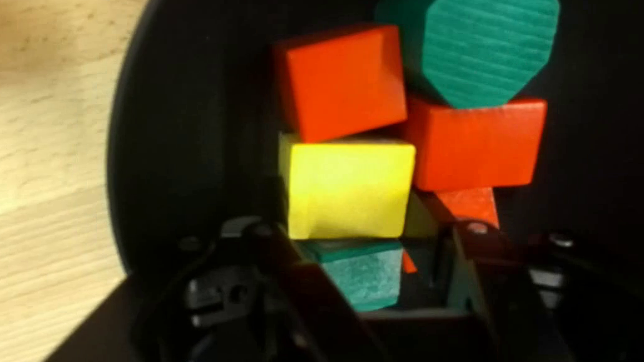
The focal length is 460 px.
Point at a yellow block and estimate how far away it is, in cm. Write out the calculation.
Position in the image: (350, 190)
Endpoints: (287, 189), (410, 190)
Size in the image = √((410 − 287)² + (190 − 189)²) = 123 px
Physical size ≈ 3.8 cm
Depth = focal length × physical size ÷ size in the image = 460 × 3.8 ÷ 123 = 14.2 cm
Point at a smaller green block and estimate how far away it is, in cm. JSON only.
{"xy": [365, 279], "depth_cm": 14.3}
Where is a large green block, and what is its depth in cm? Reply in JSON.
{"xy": [484, 38], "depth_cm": 11.6}
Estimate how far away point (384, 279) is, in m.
0.14
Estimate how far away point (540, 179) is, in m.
0.17
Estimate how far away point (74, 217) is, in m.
0.18
